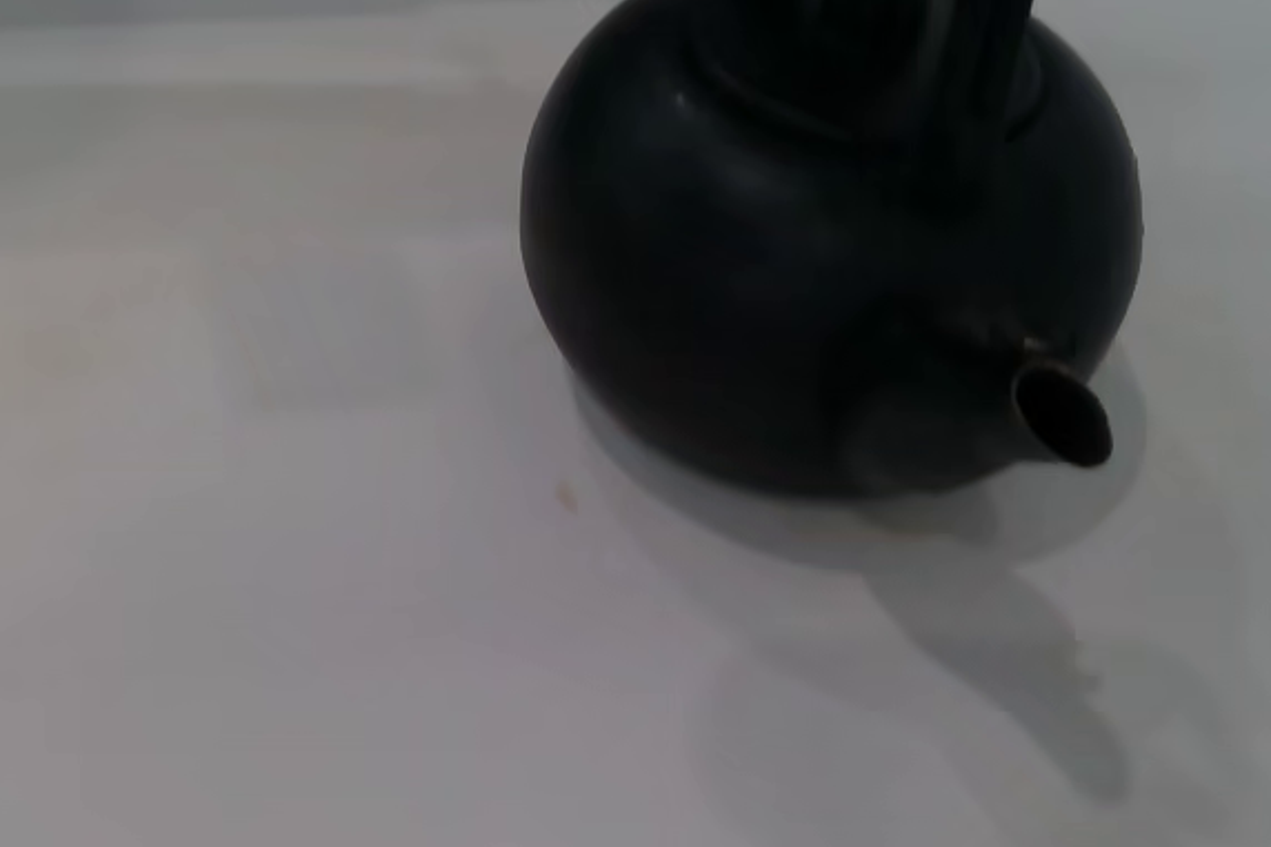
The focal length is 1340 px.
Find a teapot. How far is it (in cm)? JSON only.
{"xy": [834, 203], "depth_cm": 23.7}
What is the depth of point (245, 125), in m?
0.361
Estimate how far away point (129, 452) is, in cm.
28.0
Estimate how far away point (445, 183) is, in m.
0.353
